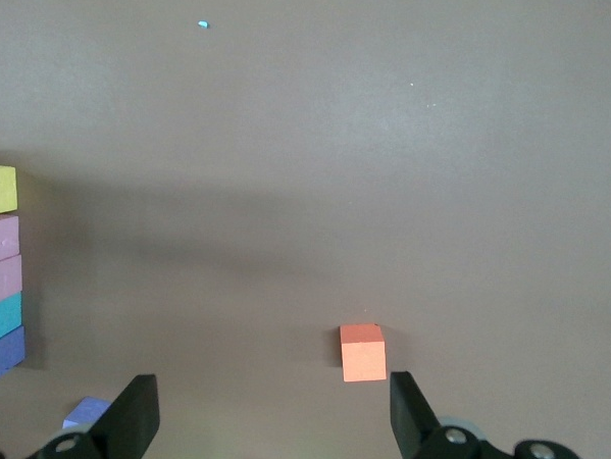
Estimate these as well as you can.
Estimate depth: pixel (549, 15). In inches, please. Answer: About 20 inches from the camera.
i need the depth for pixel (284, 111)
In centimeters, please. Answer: 54 centimeters, roughly.
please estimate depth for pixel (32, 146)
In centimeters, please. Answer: It's about 56 centimeters away.
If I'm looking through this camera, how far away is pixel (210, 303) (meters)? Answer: Close to 0.60 meters.
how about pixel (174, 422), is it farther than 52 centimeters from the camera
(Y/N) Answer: Y
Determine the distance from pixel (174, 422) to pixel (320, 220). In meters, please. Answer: Roughly 0.42 meters.
